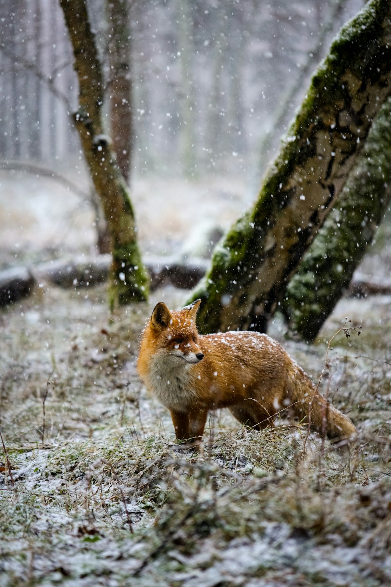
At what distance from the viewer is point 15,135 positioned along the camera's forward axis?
3400 centimetres

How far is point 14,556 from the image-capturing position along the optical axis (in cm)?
244

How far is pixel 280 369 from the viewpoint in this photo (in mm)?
4223

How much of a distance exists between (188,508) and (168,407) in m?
1.74

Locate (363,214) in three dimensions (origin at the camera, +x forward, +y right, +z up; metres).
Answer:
(7.50, 2.84, 1.33)

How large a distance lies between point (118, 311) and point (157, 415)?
306cm

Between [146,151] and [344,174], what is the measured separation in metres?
27.5

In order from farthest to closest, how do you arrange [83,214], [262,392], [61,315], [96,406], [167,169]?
[167,169], [83,214], [61,315], [96,406], [262,392]

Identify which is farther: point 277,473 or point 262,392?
point 262,392

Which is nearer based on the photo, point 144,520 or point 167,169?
point 144,520

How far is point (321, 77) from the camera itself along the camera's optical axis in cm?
523

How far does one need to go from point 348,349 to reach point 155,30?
839 cm

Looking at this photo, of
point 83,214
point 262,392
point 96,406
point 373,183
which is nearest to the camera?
point 262,392

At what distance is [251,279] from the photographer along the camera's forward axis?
18.1 ft

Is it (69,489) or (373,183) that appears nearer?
(69,489)

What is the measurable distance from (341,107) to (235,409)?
3.64 metres

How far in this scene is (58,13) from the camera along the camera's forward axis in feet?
30.0

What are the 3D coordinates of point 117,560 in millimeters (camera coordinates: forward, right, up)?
(2336, -409, -1399)

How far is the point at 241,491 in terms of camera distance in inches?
104

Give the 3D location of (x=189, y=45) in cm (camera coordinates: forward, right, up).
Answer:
(2594, -35, 1446)

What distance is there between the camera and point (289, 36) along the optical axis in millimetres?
20234

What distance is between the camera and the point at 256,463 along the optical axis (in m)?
3.57

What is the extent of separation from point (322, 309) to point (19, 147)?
35454mm
